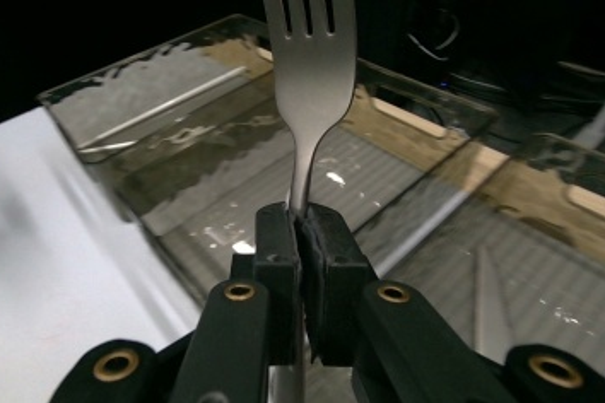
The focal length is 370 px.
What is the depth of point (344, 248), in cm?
7.9
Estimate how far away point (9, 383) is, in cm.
26.0
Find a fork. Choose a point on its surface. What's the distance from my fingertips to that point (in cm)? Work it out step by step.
Where the fingertips would meet: at (286, 226), depth ≈ 11.2 cm
Fork: at (301, 87), depth ≈ 10.8 cm
Forward = object depth − fingertip depth = 10.8 − 11.2 = -0.4 cm
Right of the fingertips ≈ 0.4 cm
Down from the fingertips ≈ -4.1 cm
Distance = √(forward² + right² + down²) = √((-0.4)² + 0.4² + (-4.1)²) = 4.1 cm
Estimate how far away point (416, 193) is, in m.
0.253
